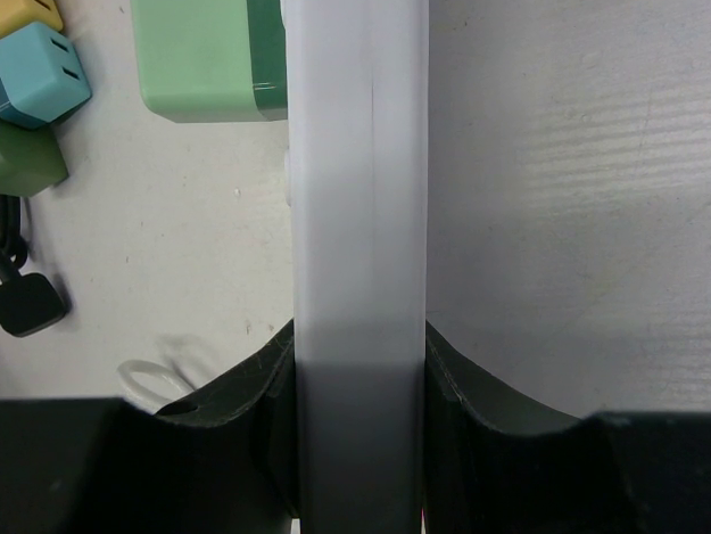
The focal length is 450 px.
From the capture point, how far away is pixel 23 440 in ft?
0.107

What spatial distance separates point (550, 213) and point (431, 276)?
0.047 m

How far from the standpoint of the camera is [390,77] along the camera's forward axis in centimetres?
9.0

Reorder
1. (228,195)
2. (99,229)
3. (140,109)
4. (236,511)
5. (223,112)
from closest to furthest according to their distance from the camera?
(236,511)
(223,112)
(228,195)
(140,109)
(99,229)

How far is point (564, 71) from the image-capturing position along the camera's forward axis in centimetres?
13.6

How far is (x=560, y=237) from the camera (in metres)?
0.142

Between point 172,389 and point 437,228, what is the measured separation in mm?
187

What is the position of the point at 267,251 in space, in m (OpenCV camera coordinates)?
(-0.041, -0.007, 0.209)

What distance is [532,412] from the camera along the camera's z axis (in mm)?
70

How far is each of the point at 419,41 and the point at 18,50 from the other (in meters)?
0.263

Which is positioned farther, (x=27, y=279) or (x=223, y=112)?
(x=27, y=279)

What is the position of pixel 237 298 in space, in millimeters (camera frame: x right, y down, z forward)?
(-59, 16, 223)

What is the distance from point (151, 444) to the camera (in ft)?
0.141

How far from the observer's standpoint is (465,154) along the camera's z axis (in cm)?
15.6

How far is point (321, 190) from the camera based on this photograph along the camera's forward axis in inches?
3.70

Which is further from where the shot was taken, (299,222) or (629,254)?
(629,254)

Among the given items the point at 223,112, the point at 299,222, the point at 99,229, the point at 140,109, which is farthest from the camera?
the point at 99,229

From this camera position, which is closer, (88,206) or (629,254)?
(629,254)

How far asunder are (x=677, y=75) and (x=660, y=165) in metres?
0.024

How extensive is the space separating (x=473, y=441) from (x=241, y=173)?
7.03 inches

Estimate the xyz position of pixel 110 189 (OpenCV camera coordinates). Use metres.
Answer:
(-0.146, -0.046, 0.270)

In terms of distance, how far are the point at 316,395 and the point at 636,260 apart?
10.3cm

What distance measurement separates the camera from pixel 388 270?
0.095 metres
